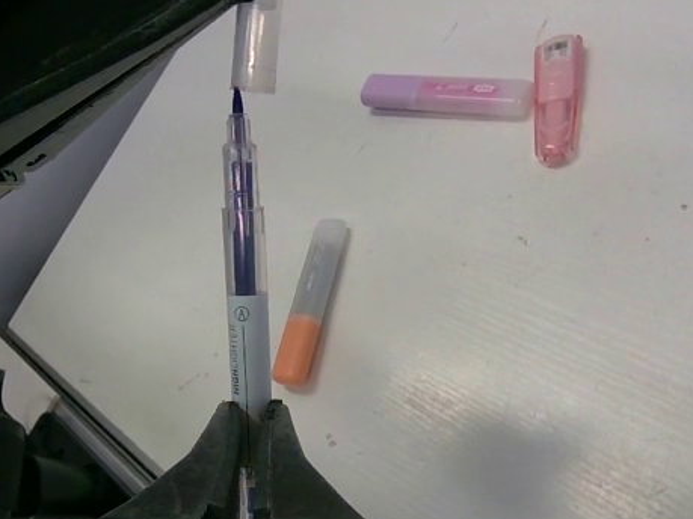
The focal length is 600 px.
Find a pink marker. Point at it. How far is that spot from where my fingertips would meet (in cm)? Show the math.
Where the fingertips would meet: pixel (254, 420), depth ≈ 14.9 cm
Pink marker: pixel (560, 55), depth ≈ 34.8 cm
Ahead = object depth - fingertip depth = 34.8 - 14.9 = 19.9 cm
Right of the fingertips ≈ 17.4 cm
Down from the fingertips ≈ -19.1 cm
Straight-line distance = √(ahead² + right² + down²) = √(19.9² + 17.4² + (-19.1)²) = 32.6 cm
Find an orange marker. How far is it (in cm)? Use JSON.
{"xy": [302, 329], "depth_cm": 37.9}
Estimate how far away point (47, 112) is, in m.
0.118
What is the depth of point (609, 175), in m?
0.320
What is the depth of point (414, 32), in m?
0.437
